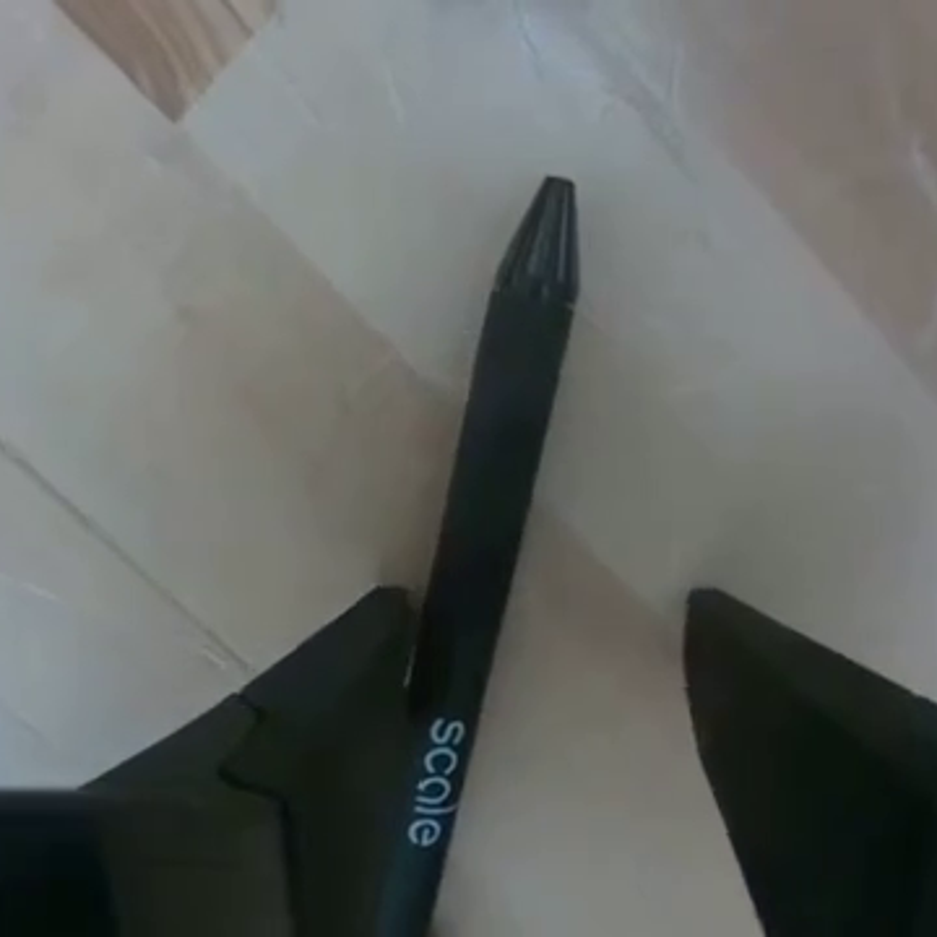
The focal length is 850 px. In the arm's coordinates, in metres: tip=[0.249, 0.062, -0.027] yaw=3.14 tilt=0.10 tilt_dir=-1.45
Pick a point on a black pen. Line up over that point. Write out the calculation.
Black pen: pixel (490, 495)
Spot straight below the gripper: (552, 618)
Error right in the image ≈ -0.008 m
Error up in the image ≈ 0.022 m
Image right, in the arm's axes = (cos(yaw), sin(yaw)) = (cos(3.14), sin(3.14)) = (-1.000, 0.002)
Image up, in the arm's axes = (-sin(yaw), cos(yaw)) = (-0.002, -1.000)
Move = error right · image right + error up · image up = -0.008 · (-1.000, 0.002) + 0.022 · (-0.002, -1.000) = (0.008, -0.022) m
Target = tip + move = (0.249, 0.062) + (0.008, -0.022) = (0.257, 0.040) m
Length of the move = √(0.008² + (-0.022)²) = 0.023 m
Lined up before moving (within 0.02 m)? 0.023 ≥ 0.02, so no
